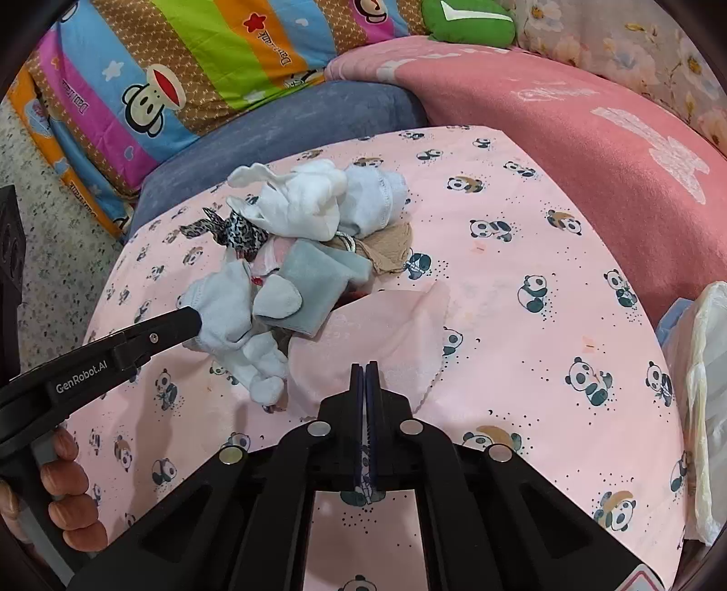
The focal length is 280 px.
> What distance is the spot at [352, 393] from the camera at?
approximately 3.9 inches
> Is the separation between the spot at [550, 144] and the camera under 4 inches? Return a boolean.
false
> which is deeper the spot at [410, 154] or the spot at [488, 392]
the spot at [410, 154]
> Tell me the distance between the camera and the spot at [435, 213].
approximately 8.9 inches
> Depth-wise, the spot at [336, 485] or the spot at [390, 246]: which comes first?
the spot at [336, 485]
> how far is it the spot at [390, 246] to the spot at [352, 393]
approximately 5.3 inches
